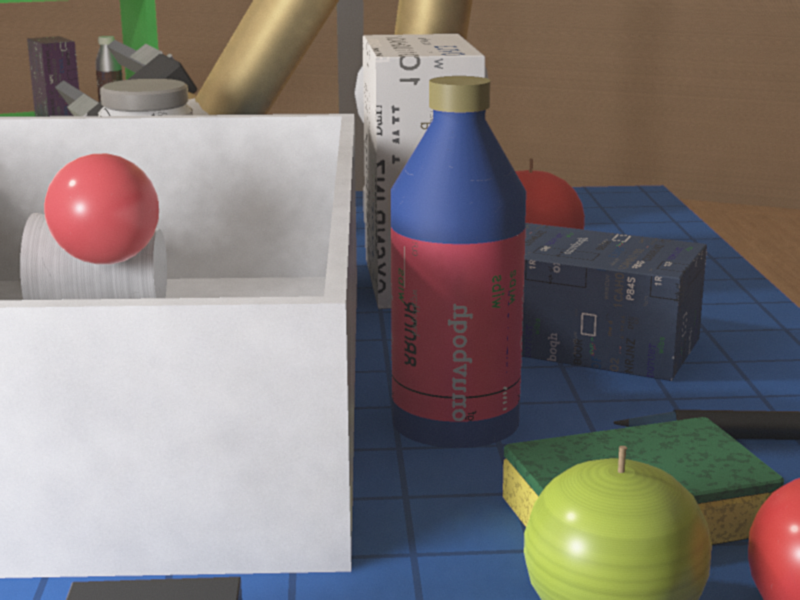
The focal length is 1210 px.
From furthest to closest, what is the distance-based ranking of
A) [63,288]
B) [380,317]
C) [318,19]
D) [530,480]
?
[318,19] → [380,317] → [63,288] → [530,480]

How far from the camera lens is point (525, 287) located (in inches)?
28.54

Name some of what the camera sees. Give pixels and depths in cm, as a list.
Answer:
- bottle [457, 277]: 59.2 cm

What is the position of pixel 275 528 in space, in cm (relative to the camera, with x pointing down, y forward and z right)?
(9.5, 50.5, -5.2)

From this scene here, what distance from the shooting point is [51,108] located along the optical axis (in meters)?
2.324

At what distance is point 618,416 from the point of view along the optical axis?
658 mm

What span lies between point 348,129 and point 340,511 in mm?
357

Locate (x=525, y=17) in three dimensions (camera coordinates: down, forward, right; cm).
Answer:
(-90.4, 388.6, 40.2)

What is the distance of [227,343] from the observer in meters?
0.477

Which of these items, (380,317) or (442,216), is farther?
(380,317)

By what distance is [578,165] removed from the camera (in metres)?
3.973

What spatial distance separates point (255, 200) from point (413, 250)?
289 mm

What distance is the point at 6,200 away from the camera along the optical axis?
0.855 metres

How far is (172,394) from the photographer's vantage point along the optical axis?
0.484 metres

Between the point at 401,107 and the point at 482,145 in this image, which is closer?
the point at 482,145

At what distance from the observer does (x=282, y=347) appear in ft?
1.570

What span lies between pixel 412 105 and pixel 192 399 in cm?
35.0
